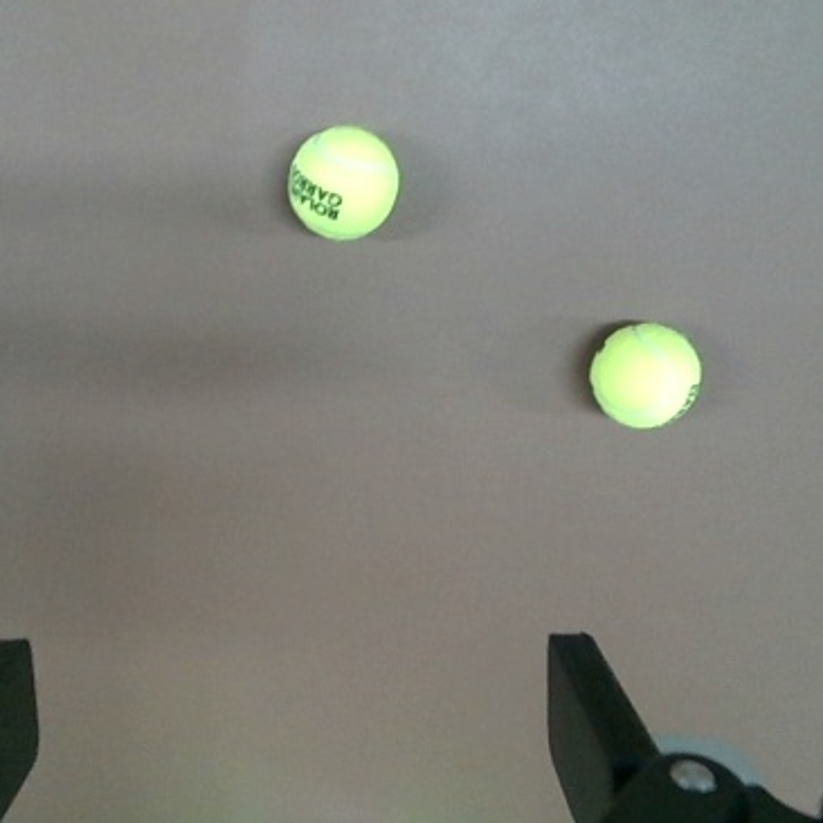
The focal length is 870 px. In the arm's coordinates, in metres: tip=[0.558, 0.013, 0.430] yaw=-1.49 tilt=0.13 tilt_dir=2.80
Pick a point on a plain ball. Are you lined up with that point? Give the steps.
Plain ball: pixel (648, 372)
Going straight down, the gripper lands at: (361, 270)
Gap right in the picture ~ 0.179 m
Gap up in the picture ~ -0.056 m
Picture right, in the arm's axes = (cos(yaw), sin(yaw)) = (cos(-1.49), sin(-1.49)) = (0.081, -0.997)
Picture up, in the arm's axes = (-sin(yaw), cos(yaw)) = (0.997, 0.081)
Move = gap right * picture right + gap up * picture up = 0.179 * (0.081, -0.997) + (-0.056) * (0.997, 0.081) = (-0.041, -0.183) m
New position = tip + move = (0.558, 0.013) + (-0.041, -0.183) = (0.517, -0.170) m
Length of the move = sqrt((-0.041)**2 + (-0.183)**2) = 0.188 m
Lined up (within 0.02 m)? 0.188 >= 0.02, so no
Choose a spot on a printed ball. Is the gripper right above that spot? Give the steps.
Printed ball: pixel (345, 185)
Going straight down, the gripper lands at: (361, 270)
Gap right in the picture ~ -0.007 m
Gap up in the picture ~ 0.061 m
Picture right, in the arm's axes = (cos(yaw), sin(yaw)) = (cos(-1.49), sin(-1.49)) = (0.081, -0.997)
Picture up, in the arm's axes = (-sin(yaw), cos(yaw)) = (0.997, 0.081)
Move = gap right * picture right + gap up * picture up = -0.007 * (0.081, -0.997) + 0.061 * (0.997, 0.081) = (0.060, 0.012) m
New position = tip + move = (0.558, 0.013) + (0.060, 0.012) = (0.618, 0.025) m
Length of the move = sqrt(0.060**2 + 0.012**2) = 0.061 m
Lined up (within 0.02 m)? 0.061 >= 0.02, so no
